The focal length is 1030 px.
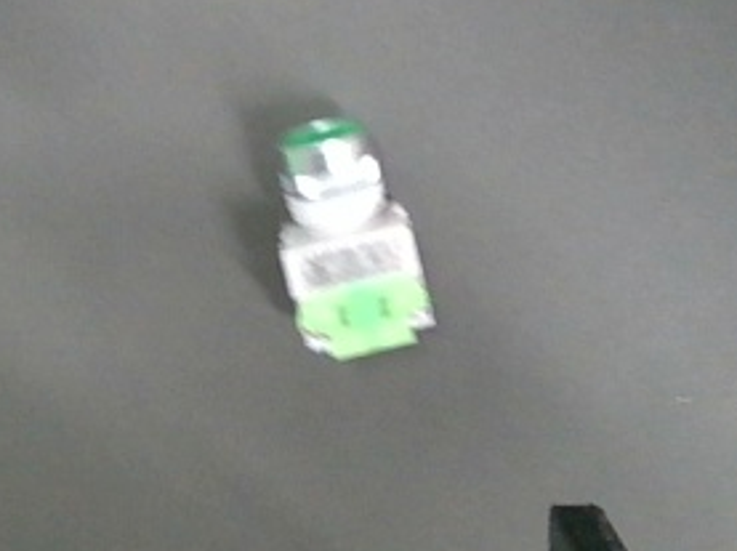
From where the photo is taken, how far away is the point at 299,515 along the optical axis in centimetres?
34.8

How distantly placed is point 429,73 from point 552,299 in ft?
0.268

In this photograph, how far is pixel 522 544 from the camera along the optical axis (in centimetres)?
35.6

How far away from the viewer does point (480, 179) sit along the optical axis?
31.3 centimetres

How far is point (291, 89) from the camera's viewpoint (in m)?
0.300

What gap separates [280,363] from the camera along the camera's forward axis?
32.9 centimetres

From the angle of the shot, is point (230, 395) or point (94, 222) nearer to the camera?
point (94, 222)

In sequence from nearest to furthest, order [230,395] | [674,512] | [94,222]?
[94,222] → [230,395] → [674,512]

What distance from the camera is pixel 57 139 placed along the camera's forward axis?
30.0 cm

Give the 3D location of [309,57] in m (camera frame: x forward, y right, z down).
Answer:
(0.297, -0.017, -0.064)

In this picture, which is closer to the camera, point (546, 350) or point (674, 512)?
point (546, 350)

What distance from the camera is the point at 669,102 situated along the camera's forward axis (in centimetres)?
30.8

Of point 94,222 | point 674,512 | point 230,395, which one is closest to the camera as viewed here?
point 94,222

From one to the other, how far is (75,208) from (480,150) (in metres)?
0.123

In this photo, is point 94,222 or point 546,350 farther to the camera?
point 546,350

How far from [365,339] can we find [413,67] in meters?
0.080

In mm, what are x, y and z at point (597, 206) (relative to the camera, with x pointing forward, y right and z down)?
(318, 69, -22)

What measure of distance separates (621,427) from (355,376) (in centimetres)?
8.8

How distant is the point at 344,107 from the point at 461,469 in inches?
4.96

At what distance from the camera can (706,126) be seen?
0.311m

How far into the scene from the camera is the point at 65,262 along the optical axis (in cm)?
31.3

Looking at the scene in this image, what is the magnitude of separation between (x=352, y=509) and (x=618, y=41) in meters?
0.172

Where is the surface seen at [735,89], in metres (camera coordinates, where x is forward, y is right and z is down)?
(0.308, 0.109, -0.056)
